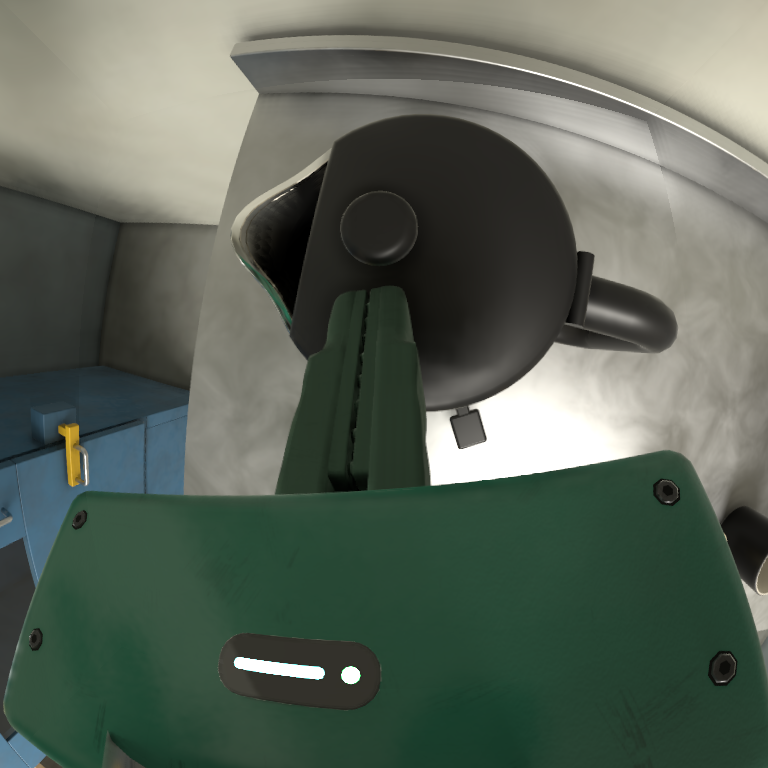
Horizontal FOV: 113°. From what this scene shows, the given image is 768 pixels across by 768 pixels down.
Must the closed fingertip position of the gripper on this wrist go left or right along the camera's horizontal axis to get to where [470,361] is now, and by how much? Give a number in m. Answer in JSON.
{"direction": "right", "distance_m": 0.032}

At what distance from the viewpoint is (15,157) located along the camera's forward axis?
0.504 metres

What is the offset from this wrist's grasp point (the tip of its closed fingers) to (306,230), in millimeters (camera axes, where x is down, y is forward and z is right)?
(-43, 42, -37)

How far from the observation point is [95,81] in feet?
1.009

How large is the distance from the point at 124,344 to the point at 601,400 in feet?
5.467

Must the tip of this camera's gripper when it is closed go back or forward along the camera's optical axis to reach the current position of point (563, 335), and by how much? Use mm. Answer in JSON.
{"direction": "forward", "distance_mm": 126}

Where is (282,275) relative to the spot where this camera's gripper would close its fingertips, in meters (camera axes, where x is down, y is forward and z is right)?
(-0.014, 0.025, -0.043)

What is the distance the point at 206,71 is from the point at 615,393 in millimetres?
587

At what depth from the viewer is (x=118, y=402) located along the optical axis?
1001mm

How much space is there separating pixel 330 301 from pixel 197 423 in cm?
32.4

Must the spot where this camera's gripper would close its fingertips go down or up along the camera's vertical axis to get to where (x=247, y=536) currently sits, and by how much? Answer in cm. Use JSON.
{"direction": "down", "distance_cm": 5.5}

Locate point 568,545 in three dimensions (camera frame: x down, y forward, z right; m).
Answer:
(0.019, 0.039, 0.021)

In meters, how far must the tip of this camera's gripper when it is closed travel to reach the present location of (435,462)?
0.252

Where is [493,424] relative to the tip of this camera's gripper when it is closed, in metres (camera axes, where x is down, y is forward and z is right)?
(0.073, 0.210, 0.105)

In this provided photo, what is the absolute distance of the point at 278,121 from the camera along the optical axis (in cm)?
34.3

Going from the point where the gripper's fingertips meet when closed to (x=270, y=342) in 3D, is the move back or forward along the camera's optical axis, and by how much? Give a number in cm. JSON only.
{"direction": "forward", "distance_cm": 22.8}

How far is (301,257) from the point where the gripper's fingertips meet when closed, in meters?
0.075

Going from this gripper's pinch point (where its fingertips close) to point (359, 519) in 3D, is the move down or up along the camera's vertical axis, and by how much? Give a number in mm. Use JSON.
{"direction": "down", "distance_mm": 52}

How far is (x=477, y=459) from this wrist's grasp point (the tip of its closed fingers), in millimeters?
257

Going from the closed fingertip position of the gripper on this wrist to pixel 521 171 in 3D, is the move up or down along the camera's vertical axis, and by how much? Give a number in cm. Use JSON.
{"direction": "up", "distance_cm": 4.3}
